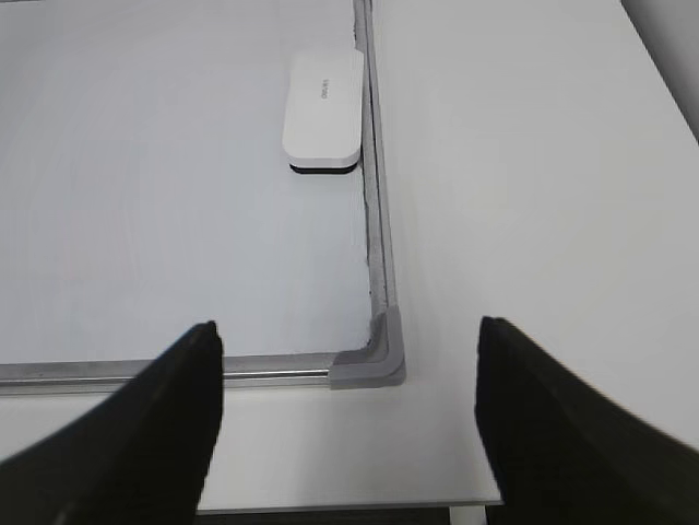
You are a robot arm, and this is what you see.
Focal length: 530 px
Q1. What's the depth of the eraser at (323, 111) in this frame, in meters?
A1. That's 0.426 meters.

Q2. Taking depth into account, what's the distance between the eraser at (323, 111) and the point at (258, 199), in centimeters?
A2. approx 8.8 centimeters

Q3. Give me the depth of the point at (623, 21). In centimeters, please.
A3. Around 53.7 centimeters.

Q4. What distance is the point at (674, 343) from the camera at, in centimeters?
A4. Roughly 34.0 centimeters from the viewpoint.

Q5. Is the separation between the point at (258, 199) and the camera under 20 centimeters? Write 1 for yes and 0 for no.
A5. 0

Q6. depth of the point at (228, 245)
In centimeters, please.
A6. Its depth is about 38.6 centimeters.

